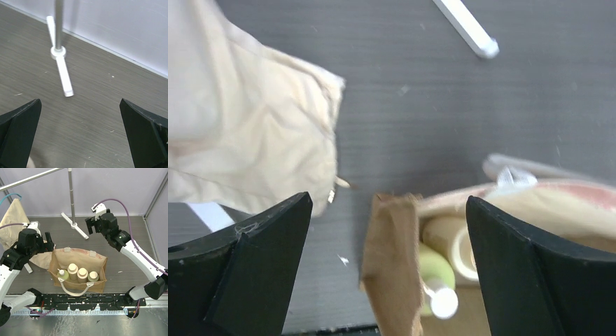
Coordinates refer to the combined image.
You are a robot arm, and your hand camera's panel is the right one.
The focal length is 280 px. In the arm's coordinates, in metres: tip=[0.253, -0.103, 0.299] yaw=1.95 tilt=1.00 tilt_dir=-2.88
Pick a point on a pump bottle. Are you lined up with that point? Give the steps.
Pump bottle: at (437, 284)
Spot straight below the gripper: (356, 199)
Offset right in the image ~ 0.080 m
Offset up in the image ~ -0.090 m
Image right, in the arm's axes = (cos(yaw), sin(yaw)) = (cos(1.95), sin(1.95)) = (-0.370, 0.929)
Image up, in the arm's axes = (-sin(yaw), cos(yaw)) = (-0.929, -0.370)
Move = offset right * image right + offset up * image up = 0.080 * (-0.370, 0.929) + (-0.090) * (-0.929, -0.370) = (0.054, 0.108) m
New position = tip + move = (0.253, -0.103) + (0.054, 0.108) = (0.307, 0.005) m
Length of the move = sqrt(0.054**2 + 0.108**2) = 0.121 m
Lined up (within 0.02 m)? 0.121 >= 0.02, so no
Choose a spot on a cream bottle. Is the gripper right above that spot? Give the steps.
Cream bottle: at (453, 241)
Spot straight below the gripper: (356, 199)
Offset right in the image ~ 0.113 m
Offset up in the image ~ -0.051 m
Image right, in the arm's axes = (cos(yaw), sin(yaw)) = (cos(1.95), sin(1.95)) = (-0.370, 0.929)
Image up, in the arm's axes = (-sin(yaw), cos(yaw)) = (-0.929, -0.370)
Move = offset right * image right + offset up * image up = 0.113 * (-0.370, 0.929) + (-0.051) * (-0.929, -0.370) = (0.006, 0.124) m
New position = tip + move = (0.253, -0.103) + (0.006, 0.124) = (0.259, 0.021) m
Length of the move = sqrt(0.006**2 + 0.124**2) = 0.124 m
Lined up (within 0.02 m)? 0.124 >= 0.02, so no
